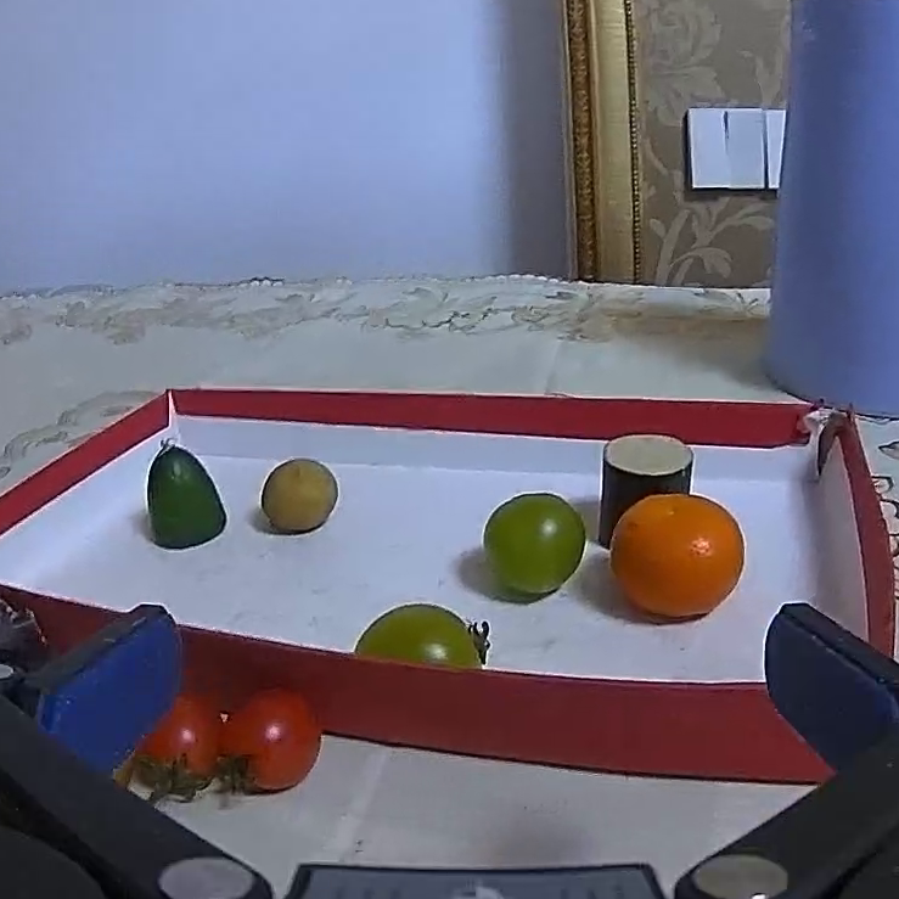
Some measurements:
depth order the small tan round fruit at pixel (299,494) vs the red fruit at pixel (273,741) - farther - The small tan round fruit
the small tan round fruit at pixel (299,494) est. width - 30 millimeters
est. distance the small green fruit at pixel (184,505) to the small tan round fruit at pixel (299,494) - 47 millimeters
